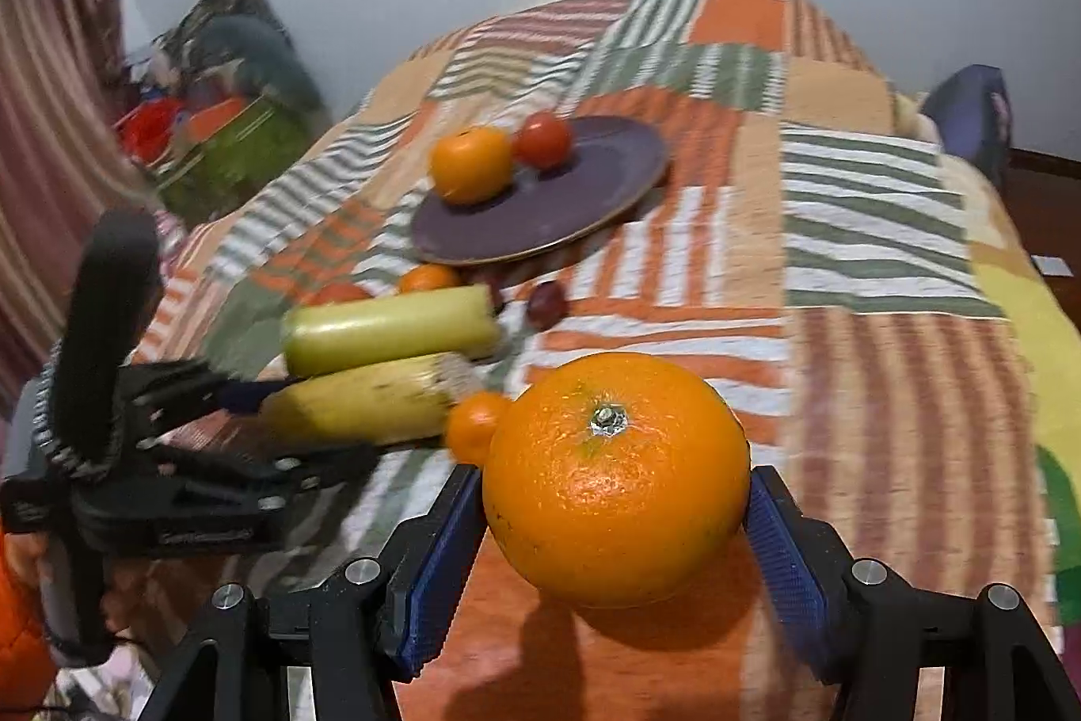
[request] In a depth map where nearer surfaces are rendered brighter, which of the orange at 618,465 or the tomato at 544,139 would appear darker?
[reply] the tomato
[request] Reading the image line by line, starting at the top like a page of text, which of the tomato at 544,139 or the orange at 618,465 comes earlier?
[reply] the tomato
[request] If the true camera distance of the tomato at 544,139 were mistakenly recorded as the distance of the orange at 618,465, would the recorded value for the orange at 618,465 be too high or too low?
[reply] too high
